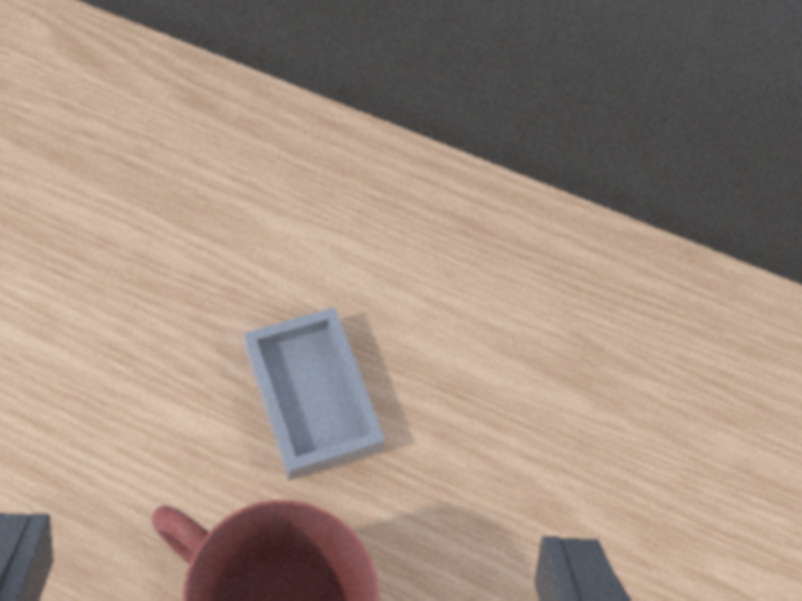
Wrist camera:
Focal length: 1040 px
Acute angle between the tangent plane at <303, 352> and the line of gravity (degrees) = 90
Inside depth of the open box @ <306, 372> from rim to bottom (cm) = 1.2
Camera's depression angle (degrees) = 64
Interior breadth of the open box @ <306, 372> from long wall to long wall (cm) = 3.7
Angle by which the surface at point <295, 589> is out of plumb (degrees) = 90
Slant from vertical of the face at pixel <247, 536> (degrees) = 4
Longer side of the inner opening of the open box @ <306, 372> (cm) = 6.3
